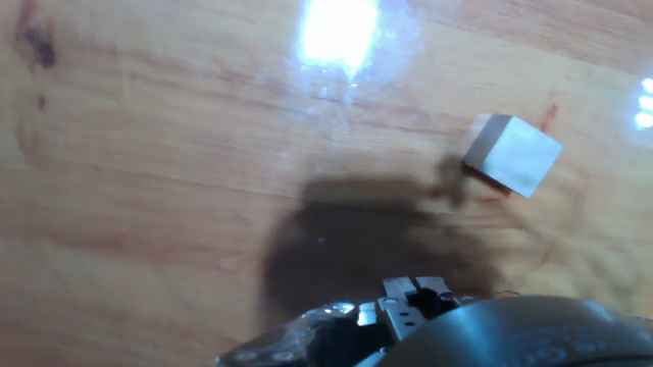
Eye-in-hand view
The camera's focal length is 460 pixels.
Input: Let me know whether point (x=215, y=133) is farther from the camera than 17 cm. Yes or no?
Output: Yes
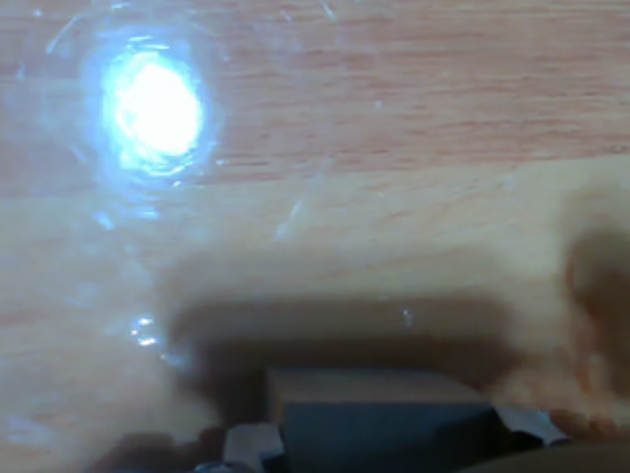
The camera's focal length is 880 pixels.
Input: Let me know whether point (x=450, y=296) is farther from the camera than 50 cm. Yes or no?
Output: No
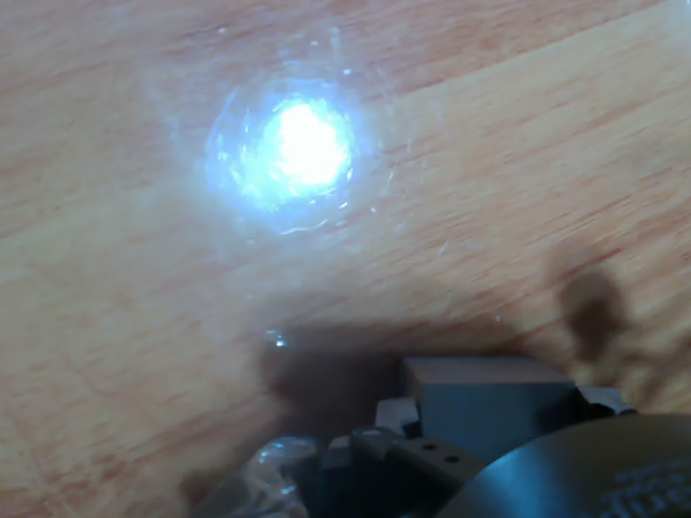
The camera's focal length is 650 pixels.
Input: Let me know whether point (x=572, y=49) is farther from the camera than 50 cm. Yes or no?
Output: No
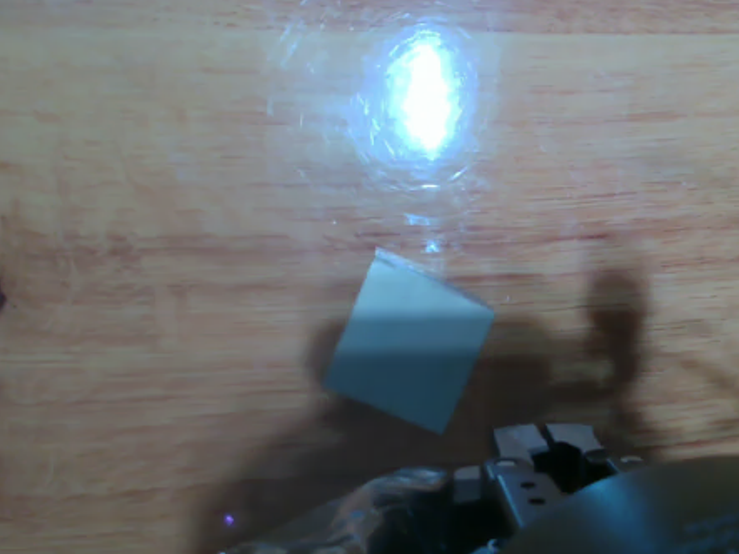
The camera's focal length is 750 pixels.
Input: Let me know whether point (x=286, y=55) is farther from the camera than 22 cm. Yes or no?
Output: Yes
